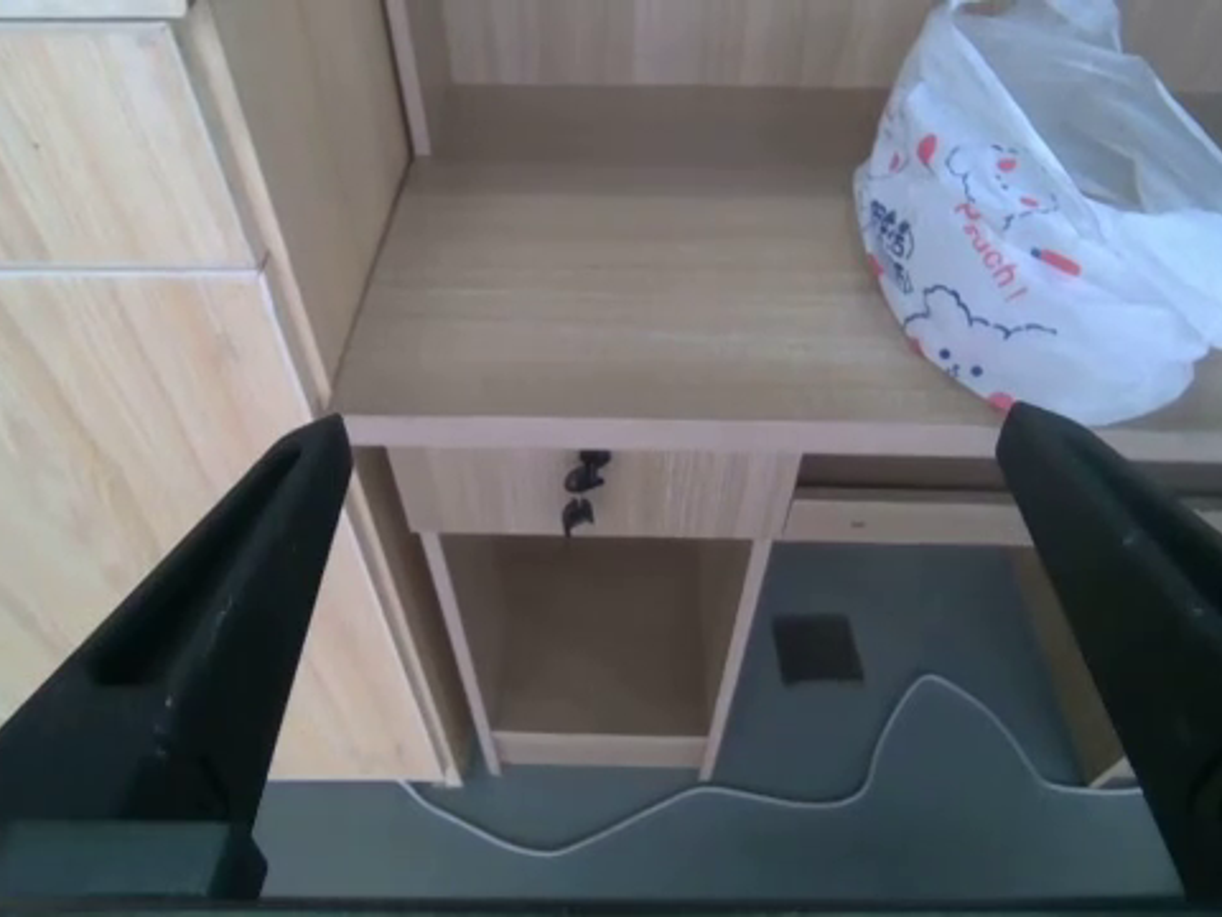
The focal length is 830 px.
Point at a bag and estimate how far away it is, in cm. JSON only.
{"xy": [1052, 230], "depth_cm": 44.6}
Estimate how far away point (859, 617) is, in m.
1.08
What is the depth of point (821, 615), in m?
1.08
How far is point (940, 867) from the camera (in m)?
0.91
